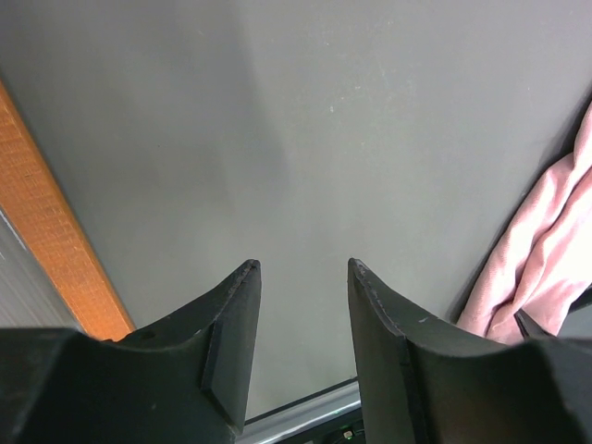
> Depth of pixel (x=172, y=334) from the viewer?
Around 74 mm
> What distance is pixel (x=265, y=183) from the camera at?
Around 197 mm
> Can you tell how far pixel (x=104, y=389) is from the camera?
Around 42 mm
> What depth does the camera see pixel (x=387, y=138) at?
Around 208 mm
